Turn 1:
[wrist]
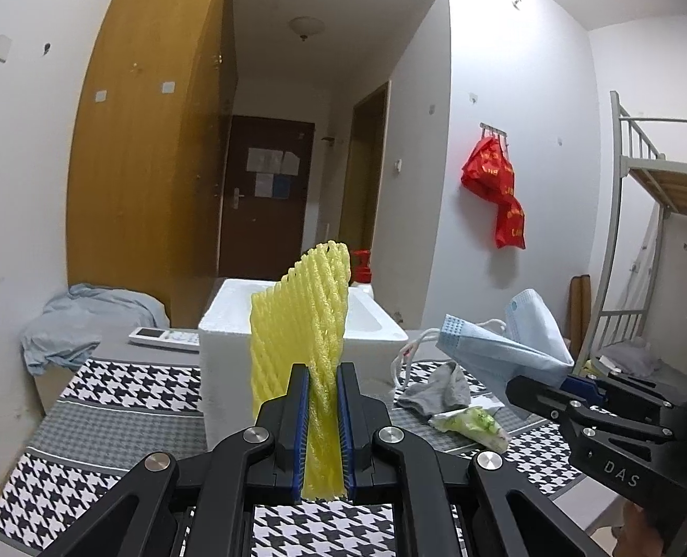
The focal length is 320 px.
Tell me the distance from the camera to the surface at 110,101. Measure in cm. approximately 103.9 cm
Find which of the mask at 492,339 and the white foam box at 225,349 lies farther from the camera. the white foam box
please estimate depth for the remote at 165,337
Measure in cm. approximately 50.3 cm
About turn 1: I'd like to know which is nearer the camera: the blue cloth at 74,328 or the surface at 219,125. the blue cloth at 74,328
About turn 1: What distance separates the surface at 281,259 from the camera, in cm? approximately 403.3 cm
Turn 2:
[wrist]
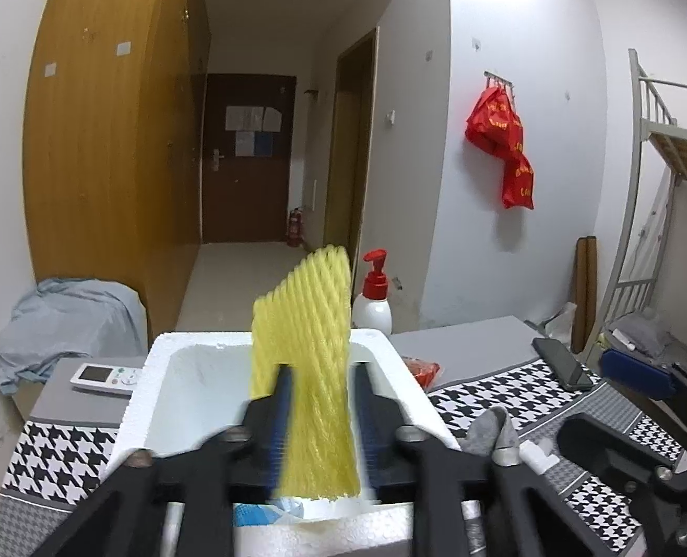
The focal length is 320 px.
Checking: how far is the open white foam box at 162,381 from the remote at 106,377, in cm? approximately 27.8 cm
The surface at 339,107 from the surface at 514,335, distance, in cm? approximately 250.3 cm
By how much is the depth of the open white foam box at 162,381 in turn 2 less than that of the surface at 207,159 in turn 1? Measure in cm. 199.4 cm
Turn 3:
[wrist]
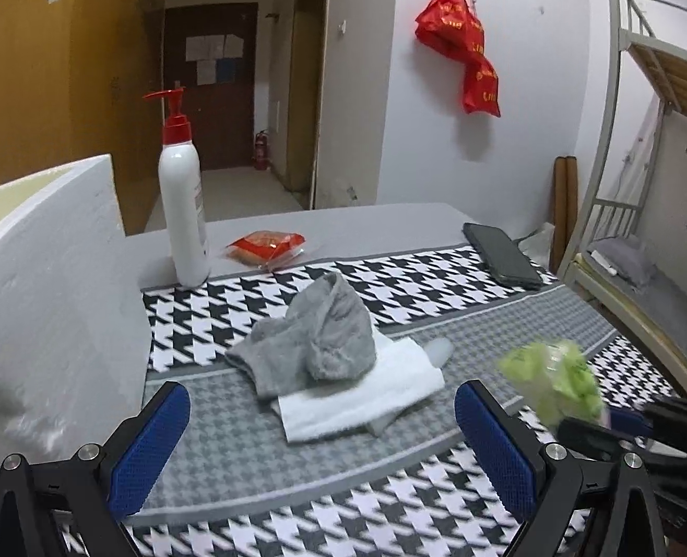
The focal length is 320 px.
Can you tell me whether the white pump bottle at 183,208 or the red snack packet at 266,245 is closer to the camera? the white pump bottle
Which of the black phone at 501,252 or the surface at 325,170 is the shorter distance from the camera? the black phone at 501,252
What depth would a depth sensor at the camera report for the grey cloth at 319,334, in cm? approximately 20.0 cm
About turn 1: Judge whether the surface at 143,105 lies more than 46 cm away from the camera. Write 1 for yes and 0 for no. 1
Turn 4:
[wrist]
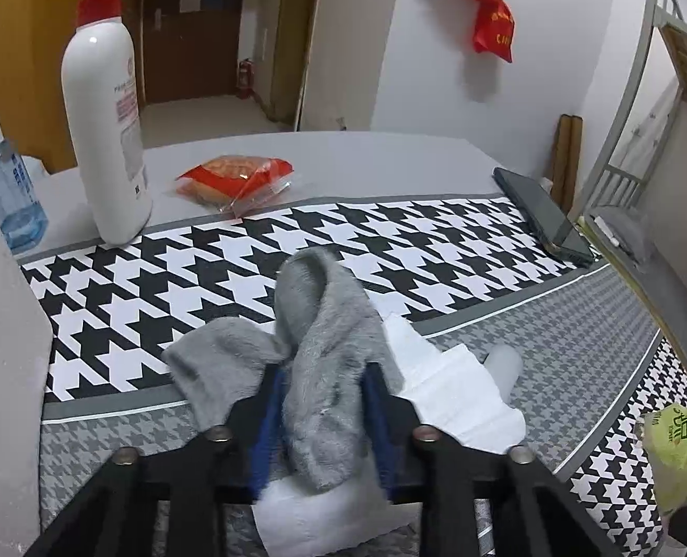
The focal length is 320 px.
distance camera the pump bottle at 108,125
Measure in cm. approximately 12.5 cm
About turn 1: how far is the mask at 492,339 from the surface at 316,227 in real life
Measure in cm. approximately 394.3 cm
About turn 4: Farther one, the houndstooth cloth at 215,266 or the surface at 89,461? the houndstooth cloth at 215,266
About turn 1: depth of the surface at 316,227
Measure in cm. approximately 403.0 cm
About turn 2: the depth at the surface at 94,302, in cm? approximately 94.8 cm
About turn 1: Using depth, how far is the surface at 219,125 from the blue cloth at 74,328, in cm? approximately 234.2 cm
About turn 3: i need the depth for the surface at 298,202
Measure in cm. approximately 262.8 cm
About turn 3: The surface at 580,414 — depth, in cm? approximately 13.4 cm
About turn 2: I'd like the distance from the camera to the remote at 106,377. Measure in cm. approximately 33.6 cm
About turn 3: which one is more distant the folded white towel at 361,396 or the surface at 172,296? the surface at 172,296
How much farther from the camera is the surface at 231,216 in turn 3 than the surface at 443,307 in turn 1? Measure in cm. 64.4 cm
